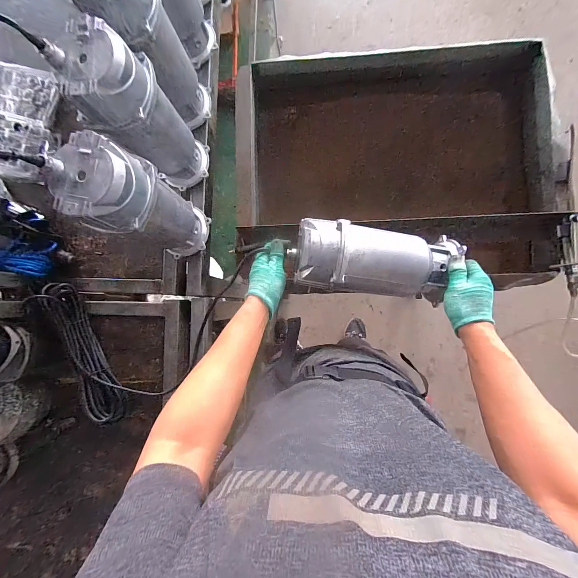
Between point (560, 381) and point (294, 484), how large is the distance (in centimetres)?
187.4

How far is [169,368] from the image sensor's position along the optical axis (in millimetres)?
650

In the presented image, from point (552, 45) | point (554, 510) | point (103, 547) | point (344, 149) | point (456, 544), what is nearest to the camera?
point (456, 544)

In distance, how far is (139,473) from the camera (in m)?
0.297

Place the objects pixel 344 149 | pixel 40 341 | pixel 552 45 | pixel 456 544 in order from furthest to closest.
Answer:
pixel 552 45 > pixel 344 149 > pixel 40 341 > pixel 456 544

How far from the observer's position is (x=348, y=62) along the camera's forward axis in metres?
0.708

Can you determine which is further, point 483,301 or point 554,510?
point 483,301

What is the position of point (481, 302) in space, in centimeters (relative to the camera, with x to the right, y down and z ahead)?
(31.4, 2.2, 43.4)

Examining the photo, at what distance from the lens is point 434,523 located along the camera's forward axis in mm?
179

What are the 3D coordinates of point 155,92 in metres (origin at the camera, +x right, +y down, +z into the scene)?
(-0.224, -0.331, 0.447)

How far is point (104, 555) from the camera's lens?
0.227 m

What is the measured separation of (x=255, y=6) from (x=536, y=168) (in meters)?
1.599

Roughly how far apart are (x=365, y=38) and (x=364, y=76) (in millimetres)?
1210

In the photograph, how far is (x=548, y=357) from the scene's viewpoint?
4.617 ft

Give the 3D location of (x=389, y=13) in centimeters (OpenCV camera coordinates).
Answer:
(57.2, -156.1, 150.7)

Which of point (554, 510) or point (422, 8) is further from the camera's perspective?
point (422, 8)

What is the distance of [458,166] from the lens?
0.737m

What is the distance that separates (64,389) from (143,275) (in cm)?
38.2

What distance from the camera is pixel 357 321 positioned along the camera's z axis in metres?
1.362

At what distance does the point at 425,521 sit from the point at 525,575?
5.2cm

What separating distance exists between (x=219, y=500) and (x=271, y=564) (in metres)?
0.067

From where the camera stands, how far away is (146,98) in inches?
16.96

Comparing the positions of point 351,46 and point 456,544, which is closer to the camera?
point 456,544
